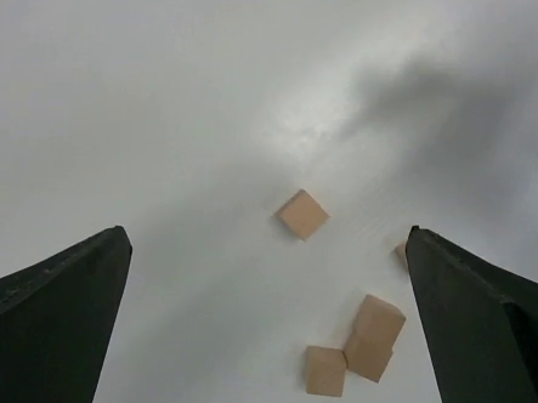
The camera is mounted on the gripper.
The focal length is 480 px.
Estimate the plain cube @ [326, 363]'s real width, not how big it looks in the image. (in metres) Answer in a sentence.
Measured across, the plain cube @ [326, 363] comes to 0.032 m.
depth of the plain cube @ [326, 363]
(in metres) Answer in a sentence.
From the lens, the plain cube @ [326, 363] is about 0.387 m away.
